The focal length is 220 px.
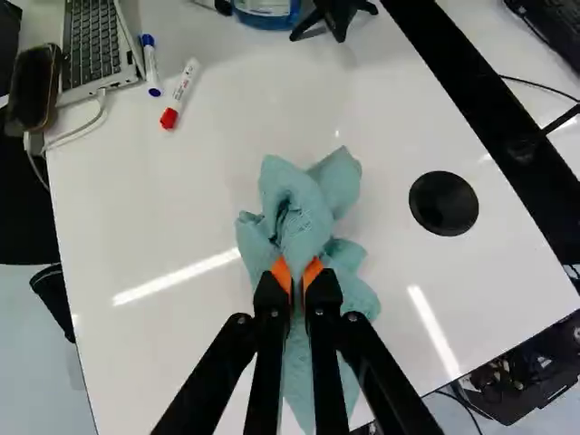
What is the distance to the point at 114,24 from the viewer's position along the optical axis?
35.5 cm

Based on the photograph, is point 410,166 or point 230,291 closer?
point 230,291

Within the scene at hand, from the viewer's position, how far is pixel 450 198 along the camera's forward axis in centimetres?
28.5

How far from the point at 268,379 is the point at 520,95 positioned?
0.486 metres

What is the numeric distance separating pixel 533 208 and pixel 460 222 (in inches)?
5.41

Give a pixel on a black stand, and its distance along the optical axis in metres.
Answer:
(334, 16), 0.278 metres

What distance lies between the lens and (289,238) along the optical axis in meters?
0.148

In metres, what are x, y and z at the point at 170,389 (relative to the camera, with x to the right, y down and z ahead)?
(-0.148, 0.191, 0.250)

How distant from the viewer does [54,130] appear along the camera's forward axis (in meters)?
0.329

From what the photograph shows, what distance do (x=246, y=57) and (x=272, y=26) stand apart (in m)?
0.069

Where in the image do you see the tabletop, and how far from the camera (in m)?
[173, 218], 0.295 m

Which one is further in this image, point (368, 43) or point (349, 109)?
point (368, 43)

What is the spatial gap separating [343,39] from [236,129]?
0.191 m

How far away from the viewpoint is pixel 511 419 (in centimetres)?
74.4

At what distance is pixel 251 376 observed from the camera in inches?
9.82

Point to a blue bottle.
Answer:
(267, 12)

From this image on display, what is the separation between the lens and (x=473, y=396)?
79.9 centimetres

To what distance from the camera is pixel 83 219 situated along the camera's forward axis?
299 mm

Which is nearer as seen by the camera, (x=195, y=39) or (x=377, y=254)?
(x=377, y=254)

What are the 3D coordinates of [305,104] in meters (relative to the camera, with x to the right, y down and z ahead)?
(0.013, -0.183, 0.325)

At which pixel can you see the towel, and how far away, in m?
[307, 211], 0.152 m

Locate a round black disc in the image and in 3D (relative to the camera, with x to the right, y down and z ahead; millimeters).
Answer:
(443,204), at (193, -29, 283)
